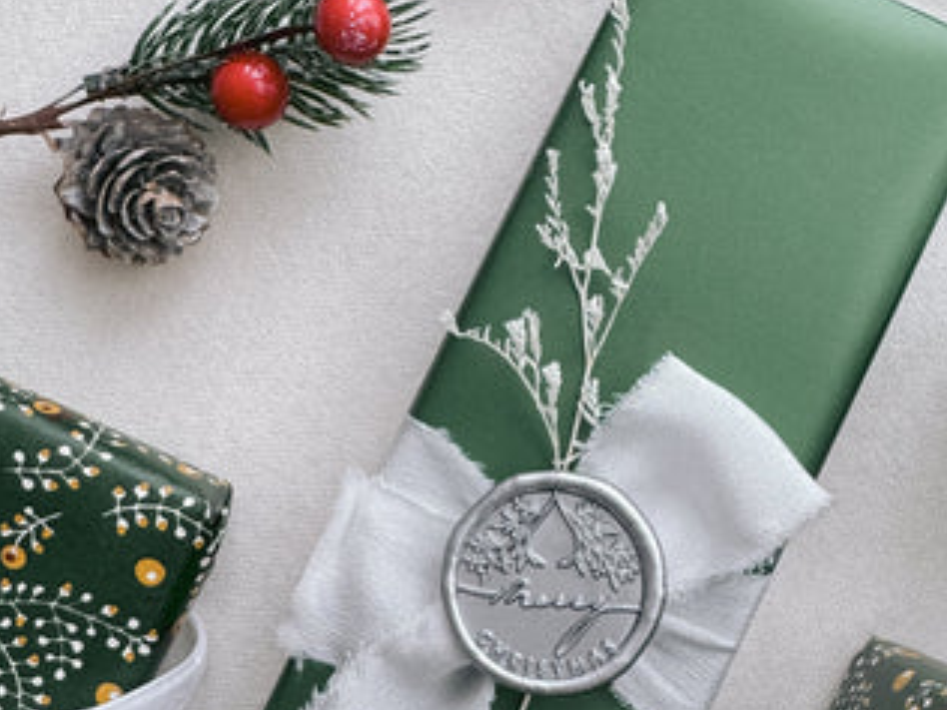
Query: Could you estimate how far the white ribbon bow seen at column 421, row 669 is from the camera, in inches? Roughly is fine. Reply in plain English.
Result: Relative to the camera, the white ribbon bow seen at column 421, row 669 sits at a depth of 11 in.
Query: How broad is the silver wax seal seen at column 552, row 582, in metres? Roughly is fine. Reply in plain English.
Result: To grasp the silver wax seal seen at column 552, row 582, the gripper must open about 0.03 m.
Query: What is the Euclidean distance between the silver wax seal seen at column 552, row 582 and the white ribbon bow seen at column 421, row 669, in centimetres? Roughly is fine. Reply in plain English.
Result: A straight line from the silver wax seal seen at column 552, row 582 to the white ribbon bow seen at column 421, row 669 would be 2 cm long.
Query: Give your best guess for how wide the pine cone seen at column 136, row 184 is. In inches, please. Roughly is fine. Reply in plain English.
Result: In reality, the pine cone seen at column 136, row 184 is 1 in wide.
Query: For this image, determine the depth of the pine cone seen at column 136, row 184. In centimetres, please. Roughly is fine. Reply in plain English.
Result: The pine cone seen at column 136, row 184 is at a depth of 30 cm.
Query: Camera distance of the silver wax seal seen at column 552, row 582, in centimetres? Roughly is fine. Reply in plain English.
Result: In camera coordinates, the silver wax seal seen at column 552, row 582 has a depth of 28 cm.
